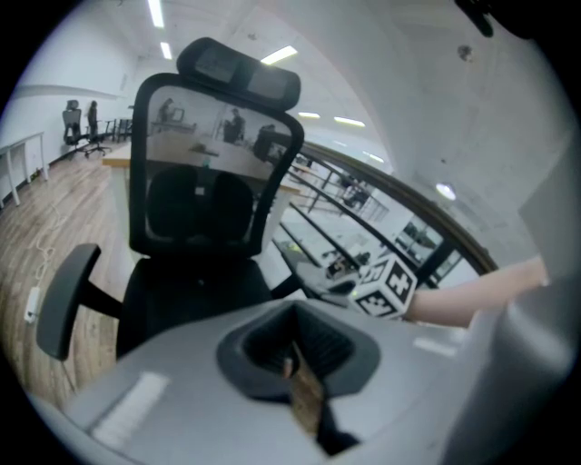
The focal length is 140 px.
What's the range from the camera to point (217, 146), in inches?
12.2 in
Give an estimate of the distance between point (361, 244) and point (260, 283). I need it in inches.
175.3 in
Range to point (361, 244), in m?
4.195 m
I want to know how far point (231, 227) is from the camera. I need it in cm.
42.9 cm
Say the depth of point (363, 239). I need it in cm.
415.0 cm
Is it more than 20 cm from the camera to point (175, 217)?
yes
